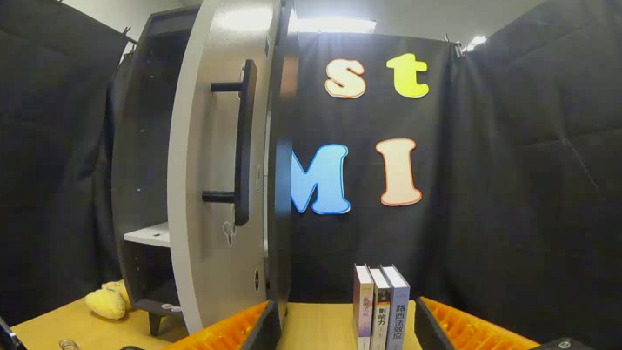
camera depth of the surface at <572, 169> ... 48.2 cm
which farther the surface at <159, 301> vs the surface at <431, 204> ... the surface at <431, 204>
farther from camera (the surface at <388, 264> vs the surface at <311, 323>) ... the surface at <388, 264>
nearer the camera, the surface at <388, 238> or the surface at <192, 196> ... the surface at <192, 196>
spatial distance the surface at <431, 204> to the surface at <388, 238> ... 22.9 cm
